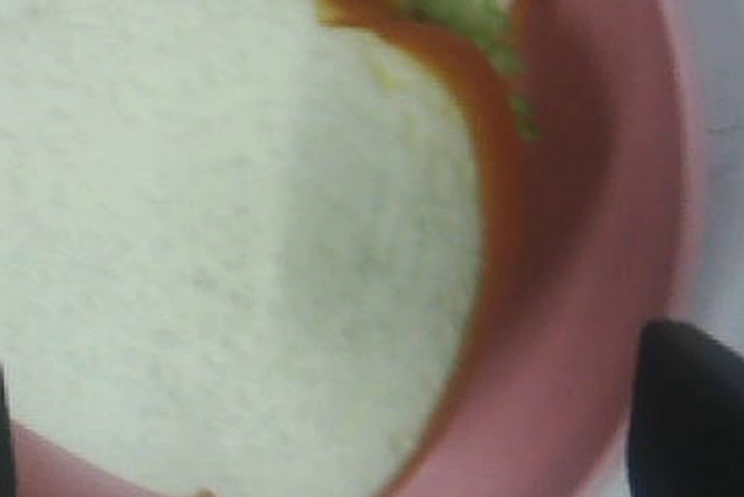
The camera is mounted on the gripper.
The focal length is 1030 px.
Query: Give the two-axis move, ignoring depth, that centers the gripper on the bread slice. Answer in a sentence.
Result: For a straight-on approach to the bread slice, shift the end effector 2 cm to the left and 0 cm up.
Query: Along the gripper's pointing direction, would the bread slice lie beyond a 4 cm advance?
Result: yes
